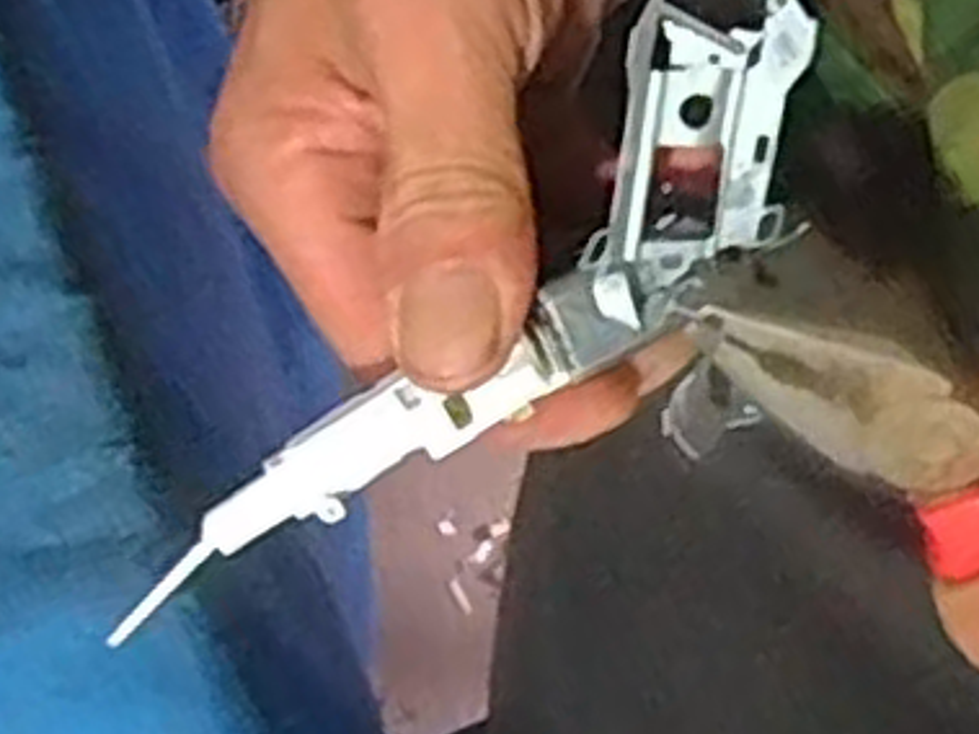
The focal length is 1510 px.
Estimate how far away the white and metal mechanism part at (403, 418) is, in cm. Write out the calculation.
Opposite edges: (670, 2), (110, 646)
Actual span ≈ 14.3 cm
Span in the image = sqrt((670 - 110)^2 + (646 - 2)^2) = 853 px
Depth = focal length * actual span / span in the image = 1510 * 14.3 / 853 = 25.3 cm
